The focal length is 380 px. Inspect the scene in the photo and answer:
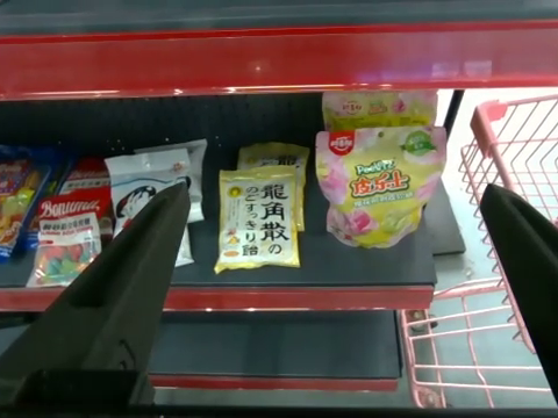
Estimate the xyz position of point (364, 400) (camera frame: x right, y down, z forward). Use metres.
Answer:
(0.205, 0.458, 0.902)

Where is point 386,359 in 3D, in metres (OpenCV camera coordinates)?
(0.247, 0.346, 0.863)

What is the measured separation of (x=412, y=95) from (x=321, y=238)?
256 millimetres

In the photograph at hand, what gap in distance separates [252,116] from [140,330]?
621 millimetres

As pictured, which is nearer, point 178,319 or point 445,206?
point 178,319

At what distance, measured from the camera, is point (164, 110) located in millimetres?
678

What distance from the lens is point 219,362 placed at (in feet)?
2.973

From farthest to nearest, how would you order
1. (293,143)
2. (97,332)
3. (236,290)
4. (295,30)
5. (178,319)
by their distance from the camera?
(178,319) → (293,143) → (236,290) → (295,30) → (97,332)

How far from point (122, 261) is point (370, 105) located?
516 millimetres

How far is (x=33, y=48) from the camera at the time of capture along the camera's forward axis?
0.252 meters

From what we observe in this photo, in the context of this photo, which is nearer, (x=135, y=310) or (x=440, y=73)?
(x=135, y=310)

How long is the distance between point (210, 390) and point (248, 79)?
2.904 ft

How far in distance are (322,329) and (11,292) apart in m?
0.621

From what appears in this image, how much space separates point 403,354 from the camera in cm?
88.0

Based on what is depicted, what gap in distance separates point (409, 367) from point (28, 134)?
0.912 m

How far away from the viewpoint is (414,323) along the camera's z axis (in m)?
0.891

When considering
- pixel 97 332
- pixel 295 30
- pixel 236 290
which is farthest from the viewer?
pixel 236 290

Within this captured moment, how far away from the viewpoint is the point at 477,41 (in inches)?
8.75

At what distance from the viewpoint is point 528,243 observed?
92mm

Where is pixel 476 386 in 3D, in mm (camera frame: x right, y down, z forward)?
(437, 394, 818)

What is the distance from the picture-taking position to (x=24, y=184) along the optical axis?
70.3cm

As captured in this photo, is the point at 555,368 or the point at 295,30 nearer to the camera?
the point at 555,368

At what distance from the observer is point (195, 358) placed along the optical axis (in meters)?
0.919
